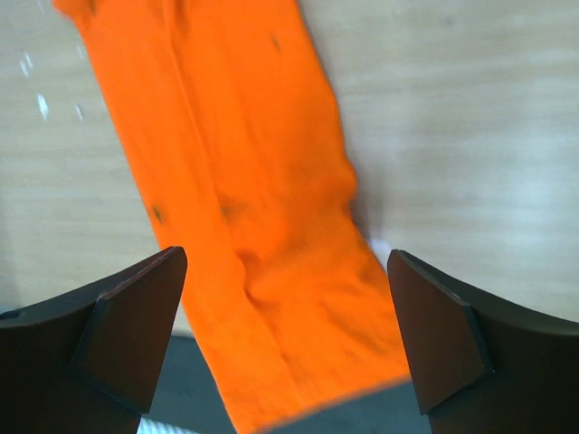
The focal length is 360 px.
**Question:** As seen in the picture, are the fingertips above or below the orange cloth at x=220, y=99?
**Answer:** Below

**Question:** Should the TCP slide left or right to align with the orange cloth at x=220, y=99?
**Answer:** Left

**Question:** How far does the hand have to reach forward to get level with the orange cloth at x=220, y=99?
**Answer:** 16.8 centimetres

